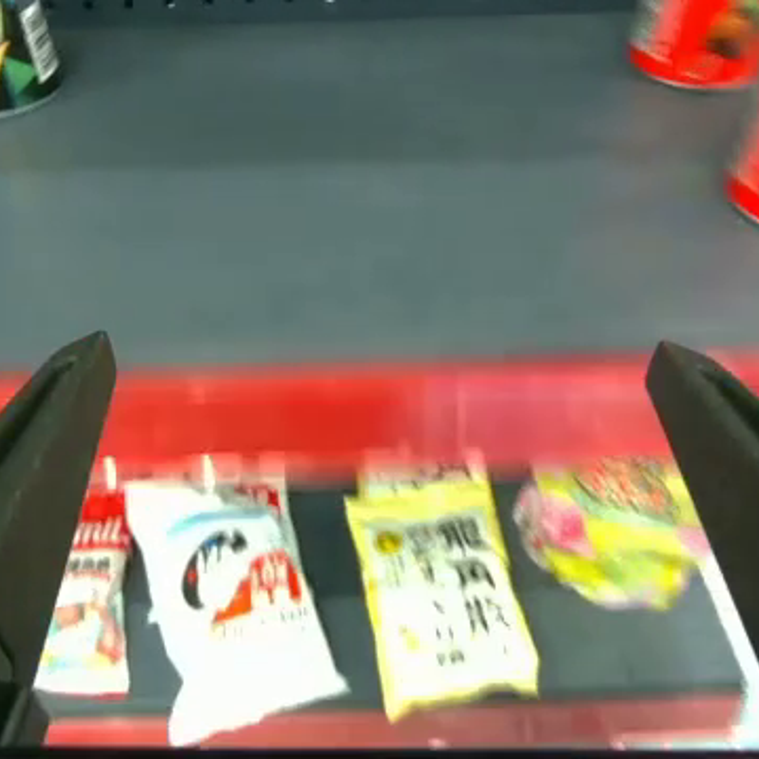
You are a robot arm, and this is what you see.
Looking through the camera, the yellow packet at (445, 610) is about 0.548 m away.
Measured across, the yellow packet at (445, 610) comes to 0.115 m.
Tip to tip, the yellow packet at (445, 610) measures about 0.177 m.
